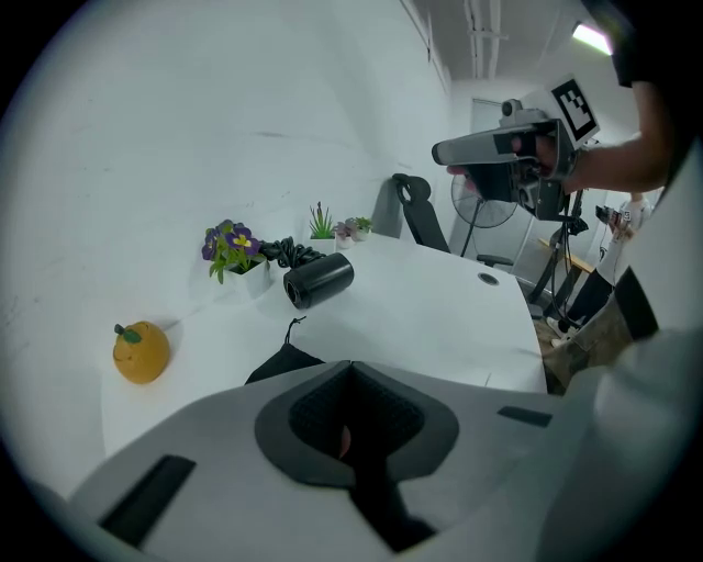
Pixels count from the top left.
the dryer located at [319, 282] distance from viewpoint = 10.7 inches
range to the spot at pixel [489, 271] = 17.2 inches
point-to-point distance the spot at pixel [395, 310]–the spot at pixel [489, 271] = 15.4 inches
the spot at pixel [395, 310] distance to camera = 11.8 inches
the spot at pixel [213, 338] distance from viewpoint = 8.7 inches
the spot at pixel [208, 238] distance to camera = 8.9 inches
